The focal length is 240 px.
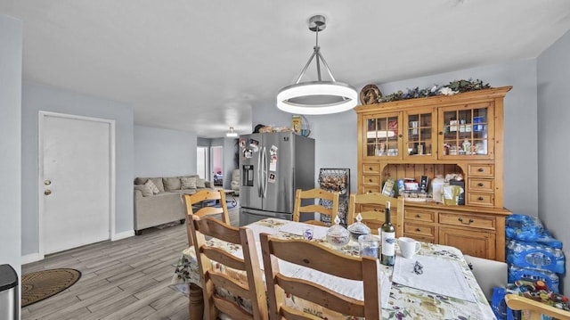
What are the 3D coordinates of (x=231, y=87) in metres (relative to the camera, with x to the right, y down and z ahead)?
(-0.76, -1.02, 3.34)

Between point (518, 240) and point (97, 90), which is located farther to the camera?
point (97, 90)

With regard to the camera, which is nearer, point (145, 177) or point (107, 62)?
point (107, 62)

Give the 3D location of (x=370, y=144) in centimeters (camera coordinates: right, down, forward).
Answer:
(106, -19, 291)

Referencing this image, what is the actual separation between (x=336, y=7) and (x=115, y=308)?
3.09 metres

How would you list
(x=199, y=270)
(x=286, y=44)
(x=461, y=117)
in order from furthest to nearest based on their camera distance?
(x=461, y=117) > (x=286, y=44) > (x=199, y=270)

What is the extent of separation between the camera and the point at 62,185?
136 inches

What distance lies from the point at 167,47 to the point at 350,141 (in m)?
2.46

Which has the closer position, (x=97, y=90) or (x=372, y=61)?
(x=372, y=61)

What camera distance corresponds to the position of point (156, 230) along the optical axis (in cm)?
456

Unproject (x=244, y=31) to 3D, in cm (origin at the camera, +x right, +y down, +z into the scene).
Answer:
(-33, -104, 192)

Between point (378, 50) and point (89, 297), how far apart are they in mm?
3675

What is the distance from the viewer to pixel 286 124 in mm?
3957

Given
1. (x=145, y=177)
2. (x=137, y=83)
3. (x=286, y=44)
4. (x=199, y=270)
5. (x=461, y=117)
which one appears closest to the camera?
(x=199, y=270)

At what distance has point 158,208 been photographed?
4559 millimetres

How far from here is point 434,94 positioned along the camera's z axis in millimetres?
2578

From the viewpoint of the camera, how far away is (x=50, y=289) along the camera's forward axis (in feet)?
7.97

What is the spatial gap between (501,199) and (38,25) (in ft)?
14.0

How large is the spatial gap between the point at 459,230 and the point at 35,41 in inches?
169

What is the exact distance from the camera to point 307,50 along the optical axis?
2219mm

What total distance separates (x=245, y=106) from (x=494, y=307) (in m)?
4.13

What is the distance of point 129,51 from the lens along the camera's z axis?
2244mm

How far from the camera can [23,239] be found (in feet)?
9.91
